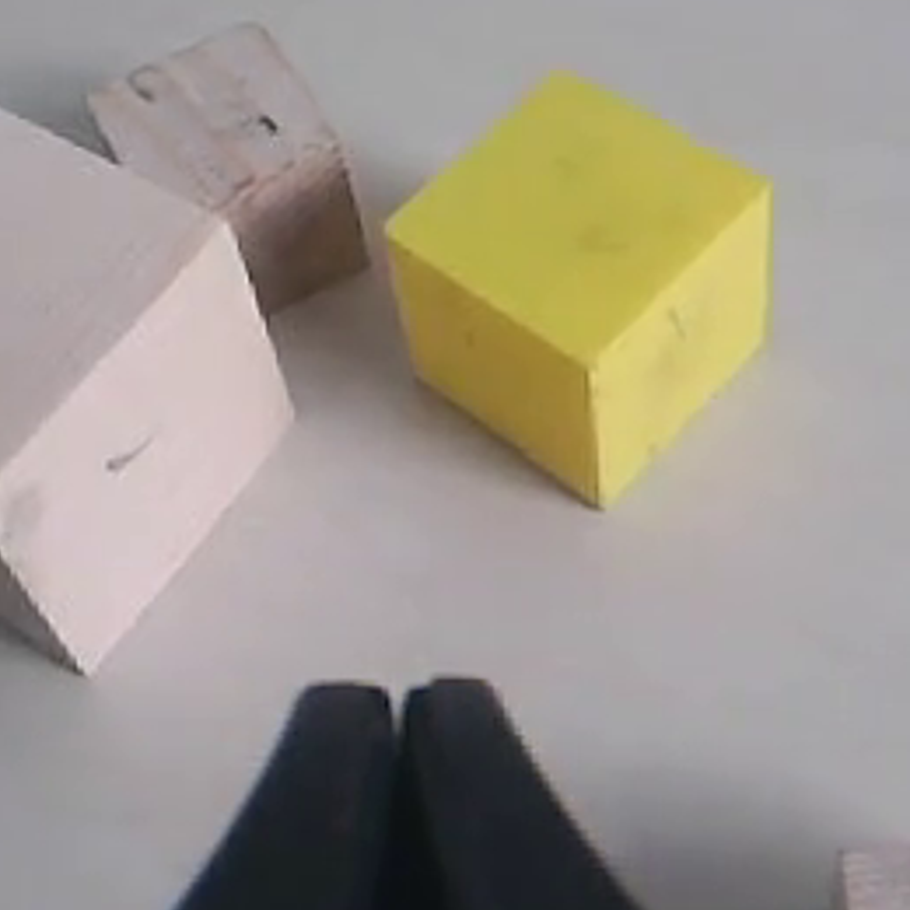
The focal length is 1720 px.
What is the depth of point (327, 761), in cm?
10.2
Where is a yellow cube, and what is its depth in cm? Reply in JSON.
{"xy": [579, 267], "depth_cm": 35.9}
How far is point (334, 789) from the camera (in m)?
0.10
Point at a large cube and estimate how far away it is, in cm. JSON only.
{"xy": [19, 365], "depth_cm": 34.6}
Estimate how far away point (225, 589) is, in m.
0.40
